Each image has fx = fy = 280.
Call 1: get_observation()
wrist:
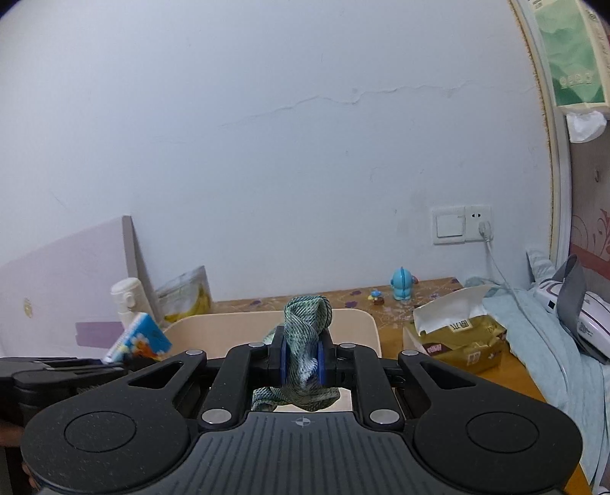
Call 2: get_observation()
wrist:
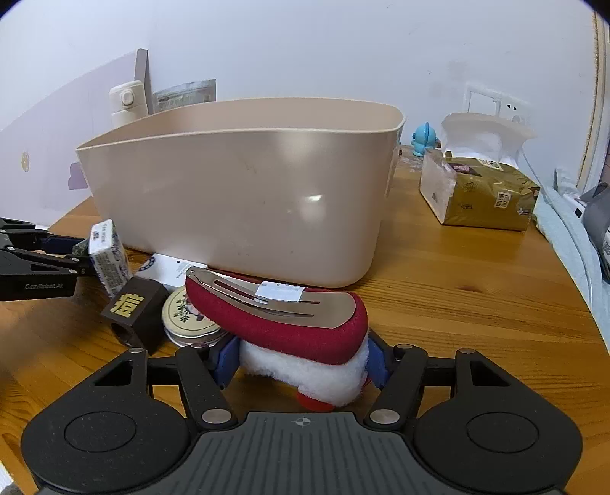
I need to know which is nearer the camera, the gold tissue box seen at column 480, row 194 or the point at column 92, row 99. Going with the gold tissue box seen at column 480, row 194.
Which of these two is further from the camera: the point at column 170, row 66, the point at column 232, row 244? The point at column 170, row 66, it's more distant.
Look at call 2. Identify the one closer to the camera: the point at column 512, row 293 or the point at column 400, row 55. The point at column 512, row 293, it seems.
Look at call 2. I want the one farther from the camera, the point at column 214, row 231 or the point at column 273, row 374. The more distant is the point at column 214, row 231.
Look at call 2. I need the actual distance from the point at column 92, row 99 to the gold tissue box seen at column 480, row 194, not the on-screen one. Best guess: 96.7 cm.
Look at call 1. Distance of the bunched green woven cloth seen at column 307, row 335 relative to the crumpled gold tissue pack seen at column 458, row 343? It comes to 30.5 cm.
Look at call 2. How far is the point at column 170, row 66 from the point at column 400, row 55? Roughly 56.3 cm.
